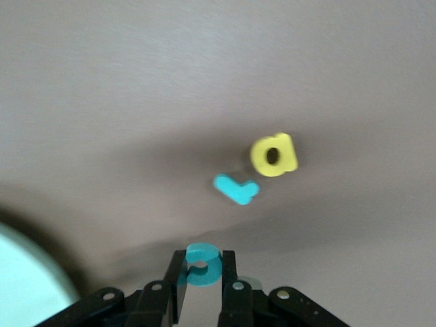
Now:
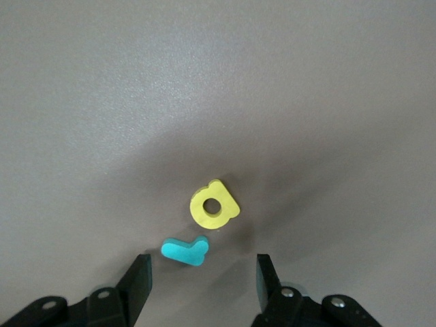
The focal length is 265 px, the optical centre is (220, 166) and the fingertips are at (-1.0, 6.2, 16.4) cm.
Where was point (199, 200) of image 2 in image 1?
[263, 147]
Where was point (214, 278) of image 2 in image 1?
[254, 220]
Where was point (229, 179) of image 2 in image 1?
[295, 136]
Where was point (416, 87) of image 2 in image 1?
out of view
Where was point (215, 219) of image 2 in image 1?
[272, 167]
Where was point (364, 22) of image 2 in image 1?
out of view
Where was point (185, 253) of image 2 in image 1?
[234, 190]
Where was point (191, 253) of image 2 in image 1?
[240, 191]
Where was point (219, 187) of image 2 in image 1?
[285, 140]
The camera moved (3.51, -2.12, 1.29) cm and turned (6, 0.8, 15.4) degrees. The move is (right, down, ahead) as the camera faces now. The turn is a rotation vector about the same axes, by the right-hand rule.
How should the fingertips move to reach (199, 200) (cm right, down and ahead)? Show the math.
Match in image 1: (263, 147)
Lens distortion: small
With the camera's turn undone = (263, 147) rotated by (-6, -0.8, -15.4) degrees = (256, 164)
Parallax in x = 256 - 199 = 57 px
Pixels from centre = 256 - 220 = 36 px
Depth = (focal length * move right - pixels from centre * move ahead) / parallax = (265 * 3.51 - 36 * 1.29) / 57 = (930.15 - 46.44) / 57 = 883.71 / 57 = 15.5 cm
Right of the camera = (x - centre x) * depth / focal length = (199 - 220) * 15.5 / 265 = -1.2 cm
Down from the camera = (y - centre y) * depth / focal length = (200 - 166) * 15.5 / 265 = 2.0 cm
From the fingertips = (right, down, depth) - fingertips = (-1.2, 2.0, 15.5) - (-1.0, 6.2, 16.4) = (-0.2, -4.2, -0.9) cm
Between the fingers? no
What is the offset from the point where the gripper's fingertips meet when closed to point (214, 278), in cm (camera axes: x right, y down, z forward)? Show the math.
Match in image 1: (254, 220)
Lens distortion: small
With the camera's turn undone = (254, 220) rotated by (-6, -0.8, -15.4) degrees = (268, 238)
Parallax in x = 268 - 214 = 54 px
Pixels from centre = 268 - 220 = 48 px
Depth = (focal length * move right - pixels from centre * move ahead) / parallax = (265 * 3.51 - 48 * 1.29) / 54 = (930.15 - 61.92) / 54 = 868.23 / 54 = 16.1 cm
Right of the camera = (x - centre x) * depth / focal length = (214 - 220) * 16.1 / 265 = -0.4 cm
Down from the camera = (y - centre y) * depth / focal length = (278 - 166) * 16.1 / 265 = 6.8 cm
From the fingertips = (right, down, depth) - fingertips = (-0.4, 6.8, 16.1) - (-1.0, 6.2, 16.4) = (0.6, 0.6, -0.3) cm
Between the fingers? yes
